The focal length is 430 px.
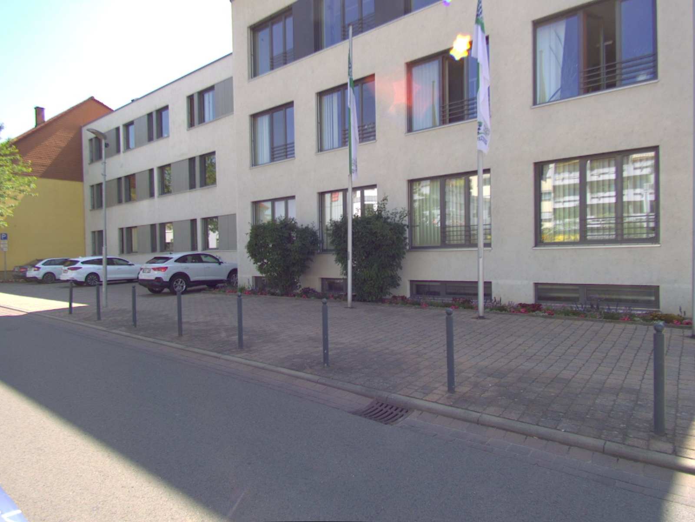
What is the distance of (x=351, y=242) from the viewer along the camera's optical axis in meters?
11.0

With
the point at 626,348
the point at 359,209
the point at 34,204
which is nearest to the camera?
the point at 626,348

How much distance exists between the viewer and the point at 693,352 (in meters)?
6.33

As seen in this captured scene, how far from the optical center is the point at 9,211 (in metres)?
27.6

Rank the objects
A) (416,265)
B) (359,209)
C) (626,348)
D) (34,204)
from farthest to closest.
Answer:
(34,204) > (416,265) > (359,209) > (626,348)

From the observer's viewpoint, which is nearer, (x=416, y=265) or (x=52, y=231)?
(x=416, y=265)

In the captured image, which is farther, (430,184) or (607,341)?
(430,184)

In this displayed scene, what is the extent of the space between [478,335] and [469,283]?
404 centimetres

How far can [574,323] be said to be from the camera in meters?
8.36

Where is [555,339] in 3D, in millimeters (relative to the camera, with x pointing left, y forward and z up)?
(-3301, 7127, -1217)

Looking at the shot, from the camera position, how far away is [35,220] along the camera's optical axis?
28.8 m

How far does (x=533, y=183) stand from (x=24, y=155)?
32200mm

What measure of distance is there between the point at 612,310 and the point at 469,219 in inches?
150

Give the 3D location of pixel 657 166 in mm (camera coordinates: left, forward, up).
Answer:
(-6317, 9277, 1873)

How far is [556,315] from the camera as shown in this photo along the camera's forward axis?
9.08m

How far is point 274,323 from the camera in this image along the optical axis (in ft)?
30.8

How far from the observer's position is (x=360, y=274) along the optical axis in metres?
11.6

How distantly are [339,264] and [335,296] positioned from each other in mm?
1014

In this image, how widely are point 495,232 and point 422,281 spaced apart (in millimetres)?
2437

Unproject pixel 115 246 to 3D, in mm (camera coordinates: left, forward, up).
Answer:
(15717, 28390, 922)

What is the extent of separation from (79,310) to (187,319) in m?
4.62

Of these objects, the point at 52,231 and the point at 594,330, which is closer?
the point at 594,330

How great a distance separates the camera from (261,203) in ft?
53.9
